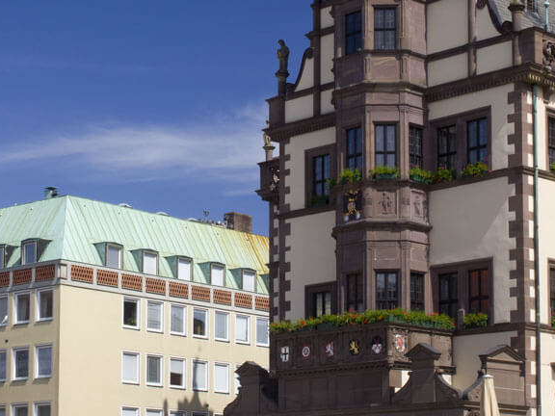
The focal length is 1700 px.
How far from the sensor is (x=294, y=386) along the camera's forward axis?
47.4 m

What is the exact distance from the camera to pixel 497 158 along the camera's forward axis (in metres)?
45.9

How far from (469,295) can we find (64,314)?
3467cm

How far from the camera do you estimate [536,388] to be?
44.4m

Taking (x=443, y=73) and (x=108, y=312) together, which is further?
(x=108, y=312)

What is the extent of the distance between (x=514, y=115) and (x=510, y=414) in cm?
798

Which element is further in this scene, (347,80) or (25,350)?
(25,350)

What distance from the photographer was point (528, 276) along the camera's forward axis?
44826 mm

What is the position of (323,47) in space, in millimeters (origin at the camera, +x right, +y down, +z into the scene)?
(1365, -4791, 50919)

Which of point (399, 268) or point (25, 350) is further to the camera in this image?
point (25, 350)

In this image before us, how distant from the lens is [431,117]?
4782cm

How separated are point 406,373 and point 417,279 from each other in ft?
9.55

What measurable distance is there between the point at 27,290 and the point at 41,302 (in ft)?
3.77

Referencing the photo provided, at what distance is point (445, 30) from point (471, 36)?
1.04 meters

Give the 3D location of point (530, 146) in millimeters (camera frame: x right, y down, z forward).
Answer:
(6720, -1627, 45584)

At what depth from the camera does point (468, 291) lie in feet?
151

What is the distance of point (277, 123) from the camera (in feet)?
170

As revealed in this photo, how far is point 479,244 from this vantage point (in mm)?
45996

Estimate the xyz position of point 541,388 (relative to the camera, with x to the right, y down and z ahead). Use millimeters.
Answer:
(6817, 4679, 44399)

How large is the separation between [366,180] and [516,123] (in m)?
4.32

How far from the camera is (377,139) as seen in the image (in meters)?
47.3
